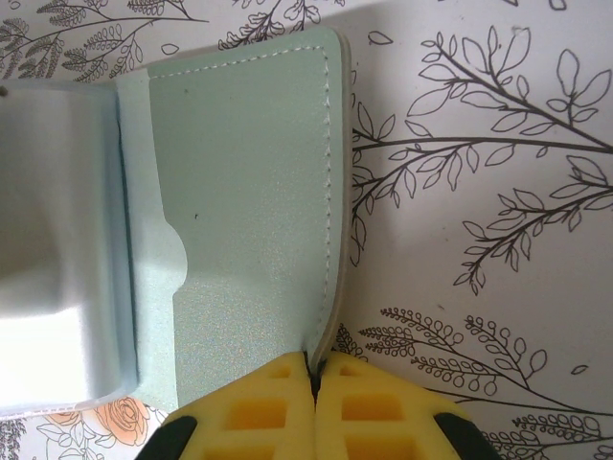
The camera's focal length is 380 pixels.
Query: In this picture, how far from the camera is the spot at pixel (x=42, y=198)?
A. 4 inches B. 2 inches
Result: A
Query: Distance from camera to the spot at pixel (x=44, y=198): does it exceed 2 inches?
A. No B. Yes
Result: B
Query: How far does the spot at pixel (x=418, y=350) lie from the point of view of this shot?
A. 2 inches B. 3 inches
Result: B
